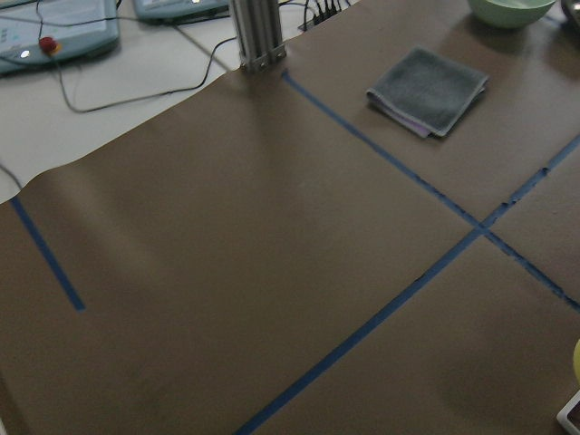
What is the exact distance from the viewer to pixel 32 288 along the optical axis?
465 millimetres

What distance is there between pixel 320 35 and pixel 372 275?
404mm

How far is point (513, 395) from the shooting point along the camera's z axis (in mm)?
388

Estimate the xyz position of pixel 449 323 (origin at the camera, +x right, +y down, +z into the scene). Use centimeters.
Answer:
(16.0, 10.5, 42.4)

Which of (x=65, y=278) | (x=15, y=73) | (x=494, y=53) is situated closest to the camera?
(x=65, y=278)

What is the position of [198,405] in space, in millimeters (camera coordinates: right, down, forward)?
(-86, 175, 398)

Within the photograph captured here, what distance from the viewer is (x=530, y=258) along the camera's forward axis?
0.454 meters

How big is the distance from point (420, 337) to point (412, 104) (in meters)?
0.307

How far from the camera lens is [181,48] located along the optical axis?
768 millimetres

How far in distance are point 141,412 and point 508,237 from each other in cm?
42.2

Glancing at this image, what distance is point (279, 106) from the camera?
586 millimetres

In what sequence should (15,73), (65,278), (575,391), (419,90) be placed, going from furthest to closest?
(15,73)
(419,90)
(65,278)
(575,391)

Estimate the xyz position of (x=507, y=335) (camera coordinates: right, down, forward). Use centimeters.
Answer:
(21.4, 11.4, 41.5)

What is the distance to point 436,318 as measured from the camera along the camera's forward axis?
0.428 meters

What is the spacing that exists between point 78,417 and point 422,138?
1.623 feet

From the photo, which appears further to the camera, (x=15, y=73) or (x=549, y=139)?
(x=15, y=73)

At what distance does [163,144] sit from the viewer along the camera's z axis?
22.06 inches

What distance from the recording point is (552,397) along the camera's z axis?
386mm

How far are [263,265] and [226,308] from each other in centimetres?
6.1

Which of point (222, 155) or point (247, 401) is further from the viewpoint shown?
point (222, 155)

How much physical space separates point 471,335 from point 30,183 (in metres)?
0.550

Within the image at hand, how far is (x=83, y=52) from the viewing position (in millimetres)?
755

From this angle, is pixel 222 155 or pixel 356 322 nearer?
pixel 356 322
